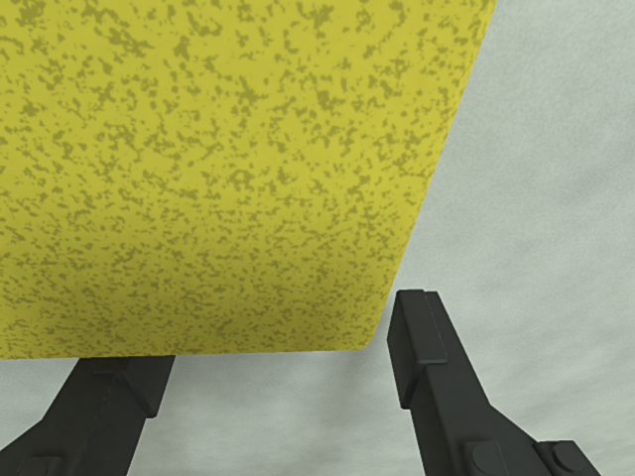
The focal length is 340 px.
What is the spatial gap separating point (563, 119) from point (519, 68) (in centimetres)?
2.0

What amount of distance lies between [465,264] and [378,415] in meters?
0.116

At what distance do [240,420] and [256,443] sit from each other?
3.3 centimetres

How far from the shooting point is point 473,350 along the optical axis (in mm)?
153

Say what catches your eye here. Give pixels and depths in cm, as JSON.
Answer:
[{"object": "sponge", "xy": [216, 168], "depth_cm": 4.1}]

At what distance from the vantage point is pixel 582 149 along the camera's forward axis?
91 millimetres

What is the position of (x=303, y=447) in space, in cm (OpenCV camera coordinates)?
(-0.9, 12.8, 21.0)

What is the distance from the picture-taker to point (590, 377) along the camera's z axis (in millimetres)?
184

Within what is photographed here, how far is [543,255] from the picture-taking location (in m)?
0.116

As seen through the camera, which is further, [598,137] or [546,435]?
[546,435]

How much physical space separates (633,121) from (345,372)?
0.431 feet

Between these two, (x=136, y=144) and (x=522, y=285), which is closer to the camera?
(x=136, y=144)

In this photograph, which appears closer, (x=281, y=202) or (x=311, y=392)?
(x=281, y=202)

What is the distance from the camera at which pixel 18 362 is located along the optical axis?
0.126 metres

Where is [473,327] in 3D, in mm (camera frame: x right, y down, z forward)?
(64, 37, 141)

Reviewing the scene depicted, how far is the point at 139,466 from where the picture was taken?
20.4 centimetres

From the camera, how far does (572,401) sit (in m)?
0.204

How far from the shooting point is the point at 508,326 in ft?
0.471
